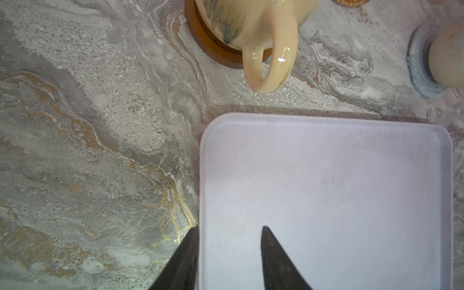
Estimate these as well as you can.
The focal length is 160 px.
Distance and direction, both horizontal and vertical, from the gripper's aim to the grey-blue disc @ x=419, y=72? (in cm) A rough figure will do. Write numbers in words. twenty-eight centimetres to the right; seven centimetres up
How far should the end effector advance along its axis to be level with the grey-blue disc @ x=419, y=72? (in cm) A rough figure will do. Write numbers in words. twenty centimetres
